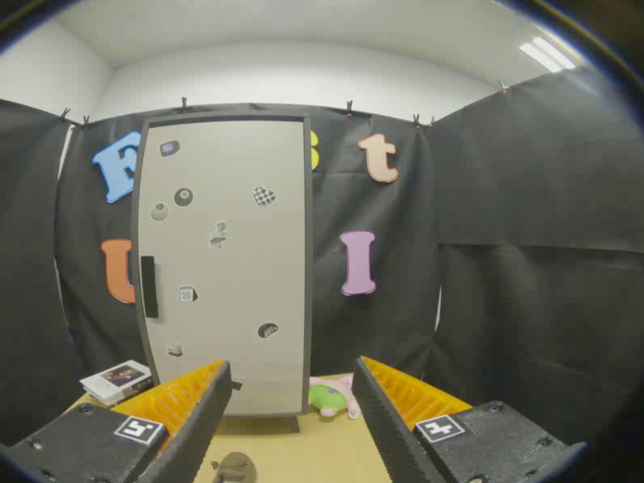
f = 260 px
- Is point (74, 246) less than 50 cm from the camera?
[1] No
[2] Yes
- 1
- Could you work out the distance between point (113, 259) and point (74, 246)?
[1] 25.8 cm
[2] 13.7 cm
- 1
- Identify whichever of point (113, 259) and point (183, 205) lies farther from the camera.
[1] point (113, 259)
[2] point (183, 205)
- 1
